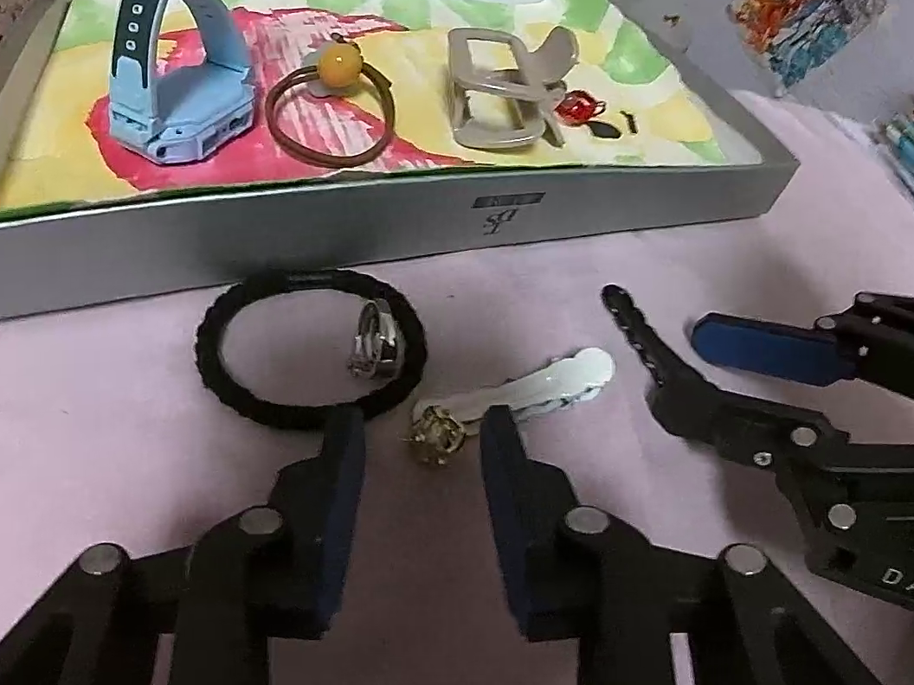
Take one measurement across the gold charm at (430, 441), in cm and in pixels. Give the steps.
True size ≈ 1.3 cm
Opposite edges: (416, 457), (453, 417)
Apparent size = √((453 - 416)² + (457 - 417)²) = 54 px
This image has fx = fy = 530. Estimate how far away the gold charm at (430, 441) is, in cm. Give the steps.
Distance from the camera = focal length · true size / apparent size = 530 · 1.3 / 54 = 12.8 cm
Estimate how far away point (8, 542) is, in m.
0.085
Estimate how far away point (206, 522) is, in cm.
10.4
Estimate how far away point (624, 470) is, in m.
0.135
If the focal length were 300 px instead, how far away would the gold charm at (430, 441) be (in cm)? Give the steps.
Distance from the camera = focal length · true size / apparent size = 300 · 1.3 / 54 = 7.2 cm
